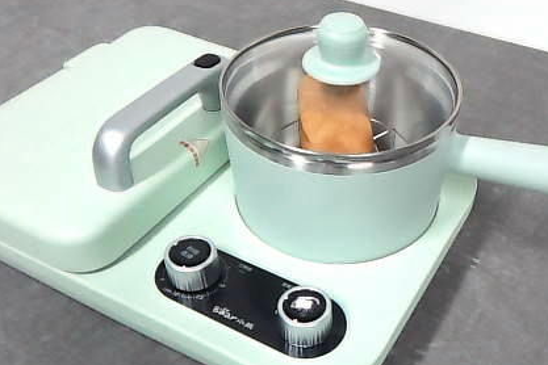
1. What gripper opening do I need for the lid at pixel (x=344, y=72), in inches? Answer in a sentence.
The lid at pixel (x=344, y=72) is approximately 4.0 inches in width.
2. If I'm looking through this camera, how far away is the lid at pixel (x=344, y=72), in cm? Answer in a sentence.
Seen from the camera, the lid at pixel (x=344, y=72) lies at a depth of 36.6 centimetres.
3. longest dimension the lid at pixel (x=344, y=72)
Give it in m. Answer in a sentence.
Judging from the image, the lid at pixel (x=344, y=72) is about 0.156 metres long.
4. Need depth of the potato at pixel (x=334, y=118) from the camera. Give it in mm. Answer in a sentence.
The range from the camera to the potato at pixel (x=334, y=118) is 382 millimetres.
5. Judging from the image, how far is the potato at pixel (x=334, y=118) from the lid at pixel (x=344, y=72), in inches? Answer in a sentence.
From the potato at pixel (x=334, y=118) to the lid at pixel (x=344, y=72) it is 1.2 inches.
